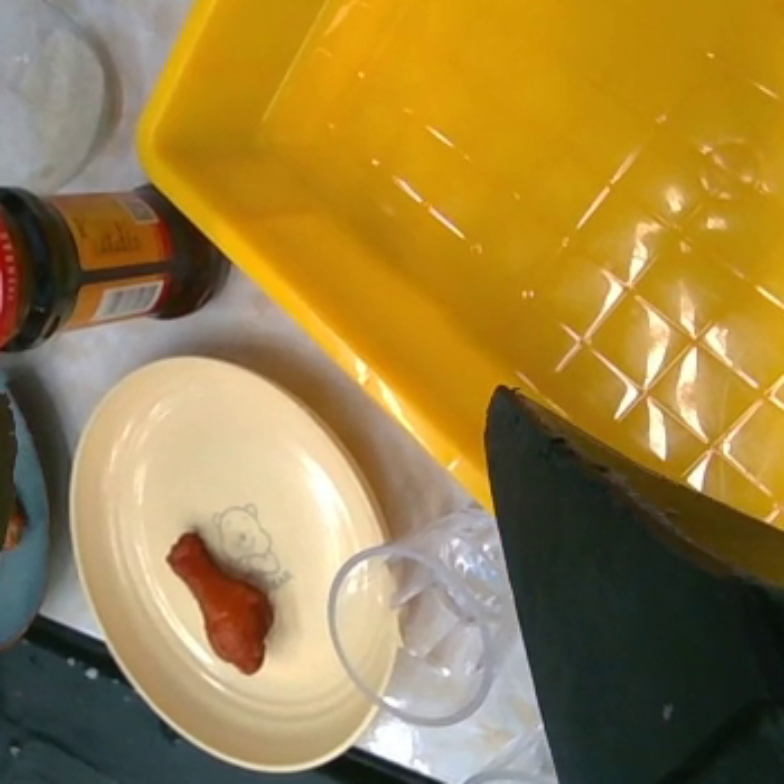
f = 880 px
Query: Fill the blank with right or left so the sentence is correct for the camera view: 'The gripper is not to the ___ of the red-lidded jar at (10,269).'
Result: Left.
Query: With the camera held level facing south, which way from centre lies the red-lidded jar, east or west?
Result: East.
